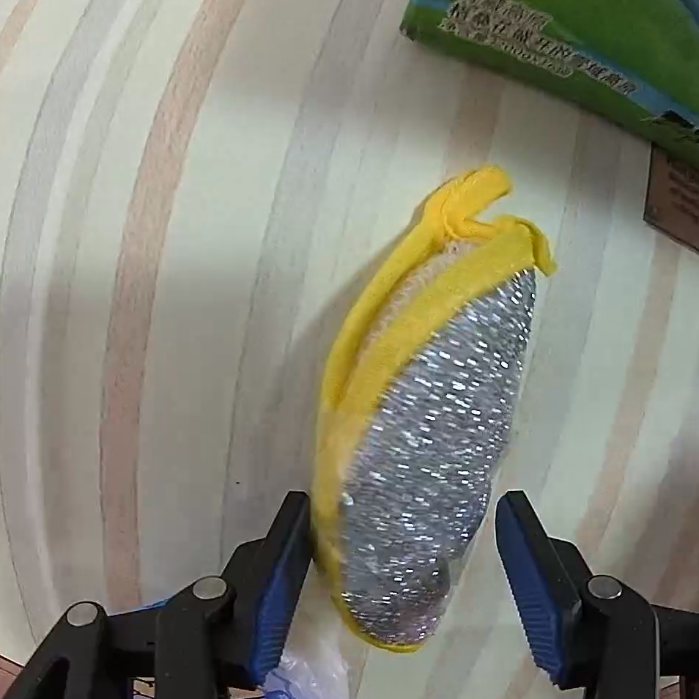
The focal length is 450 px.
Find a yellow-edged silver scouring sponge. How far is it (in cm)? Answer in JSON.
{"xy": [430, 442], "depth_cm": 9.0}
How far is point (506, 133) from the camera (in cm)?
10.0
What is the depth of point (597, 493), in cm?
12.8
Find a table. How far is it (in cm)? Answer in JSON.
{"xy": [108, 252], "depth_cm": 8.7}
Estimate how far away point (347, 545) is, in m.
0.094
